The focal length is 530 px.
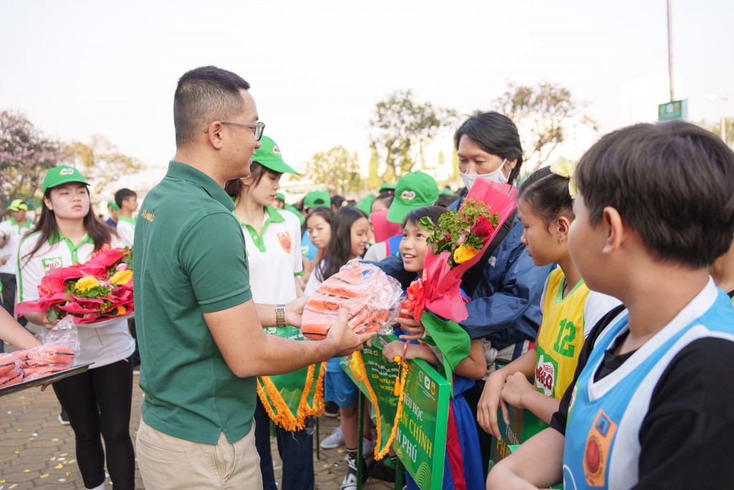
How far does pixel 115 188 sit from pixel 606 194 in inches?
1706

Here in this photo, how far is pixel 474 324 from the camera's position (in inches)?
98.7

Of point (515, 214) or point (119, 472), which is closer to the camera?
point (515, 214)

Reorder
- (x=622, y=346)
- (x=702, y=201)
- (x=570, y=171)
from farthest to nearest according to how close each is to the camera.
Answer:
(x=570, y=171) → (x=622, y=346) → (x=702, y=201)

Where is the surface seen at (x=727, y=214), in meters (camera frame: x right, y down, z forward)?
(0.73, -0.06, 1.07)

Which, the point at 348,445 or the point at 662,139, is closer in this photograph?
the point at 662,139

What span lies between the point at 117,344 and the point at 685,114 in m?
14.2

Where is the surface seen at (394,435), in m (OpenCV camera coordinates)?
(0.15, 1.04, 2.88)

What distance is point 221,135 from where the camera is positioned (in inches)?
86.7

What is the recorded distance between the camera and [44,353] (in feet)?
9.29

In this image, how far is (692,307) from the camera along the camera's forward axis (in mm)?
1076

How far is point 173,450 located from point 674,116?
1478 cm

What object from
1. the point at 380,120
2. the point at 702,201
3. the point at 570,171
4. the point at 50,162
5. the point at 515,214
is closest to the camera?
the point at 702,201

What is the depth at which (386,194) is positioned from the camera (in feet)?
24.0

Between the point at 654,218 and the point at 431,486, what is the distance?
172 cm

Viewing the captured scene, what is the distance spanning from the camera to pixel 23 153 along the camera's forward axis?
735 inches

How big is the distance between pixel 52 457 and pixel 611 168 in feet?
19.3

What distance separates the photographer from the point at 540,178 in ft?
7.64

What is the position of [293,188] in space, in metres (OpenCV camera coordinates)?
(-5.49, -4.23, 39.41)

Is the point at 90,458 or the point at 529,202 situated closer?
the point at 529,202

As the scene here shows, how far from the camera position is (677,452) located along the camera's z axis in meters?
0.95

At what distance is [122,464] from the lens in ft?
12.2

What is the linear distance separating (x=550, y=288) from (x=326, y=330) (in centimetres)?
106
